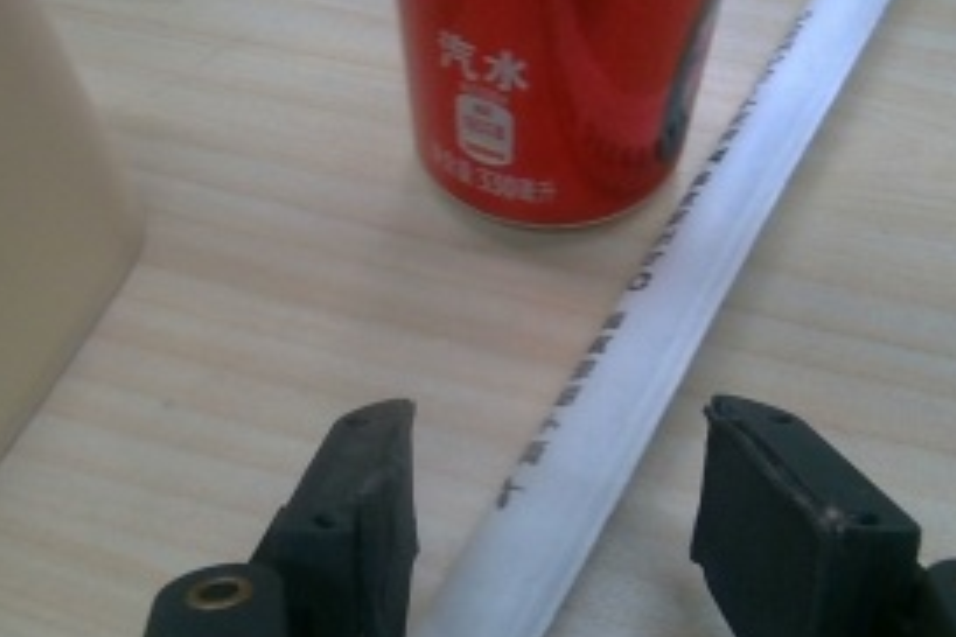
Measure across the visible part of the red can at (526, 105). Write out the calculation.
Real span ~ 5.2 cm
Edge pixels: (411, 105), (691, 105)
Span in pixels = 691 - 411 = 280 px
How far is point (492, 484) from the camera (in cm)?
12.7
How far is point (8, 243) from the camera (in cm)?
11.9
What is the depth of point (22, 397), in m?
0.13
